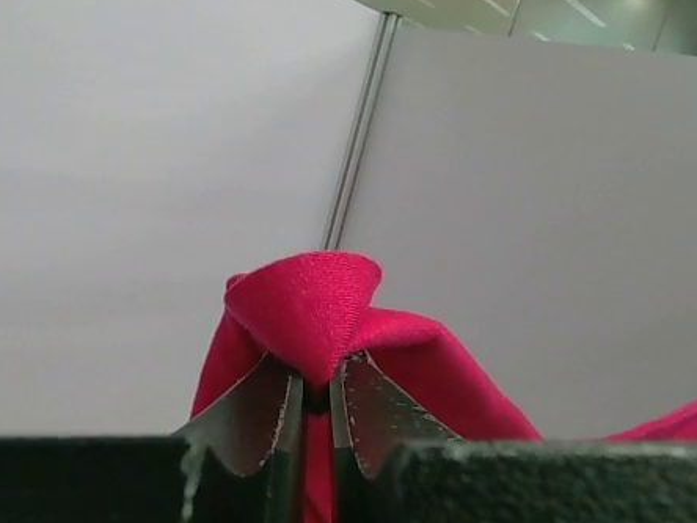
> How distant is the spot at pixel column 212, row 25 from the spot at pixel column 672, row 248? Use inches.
28.6 inches
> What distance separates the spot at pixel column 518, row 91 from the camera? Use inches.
40.7 inches
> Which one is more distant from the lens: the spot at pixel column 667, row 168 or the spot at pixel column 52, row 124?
The spot at pixel column 667, row 168
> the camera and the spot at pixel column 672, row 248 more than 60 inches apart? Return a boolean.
False
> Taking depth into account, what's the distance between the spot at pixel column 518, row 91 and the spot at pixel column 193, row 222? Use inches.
22.8 inches
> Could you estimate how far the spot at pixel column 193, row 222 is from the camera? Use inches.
38.6 inches
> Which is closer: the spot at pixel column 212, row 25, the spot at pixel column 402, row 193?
The spot at pixel column 212, row 25
